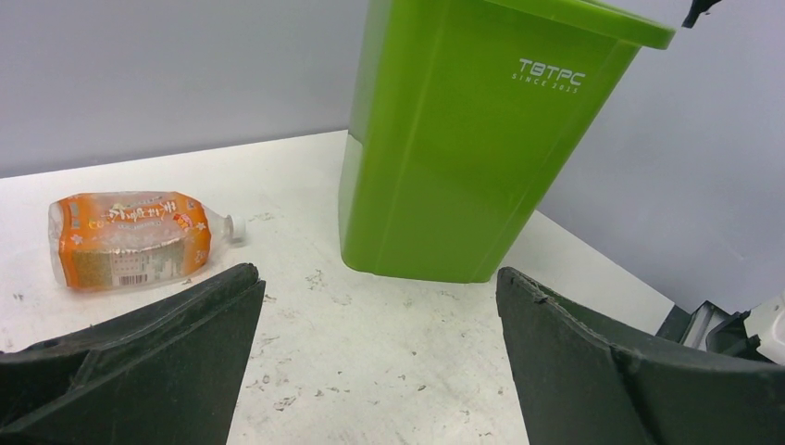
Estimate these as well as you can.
[request] Would tapping the white cap at column 235, row 222 from the right move it closer to the middle of the image?
[reply] No.
[request] If the white cap at column 235, row 222 were pushed sideways toward the image's nearest edge, would it go left or right?
[reply] Left.
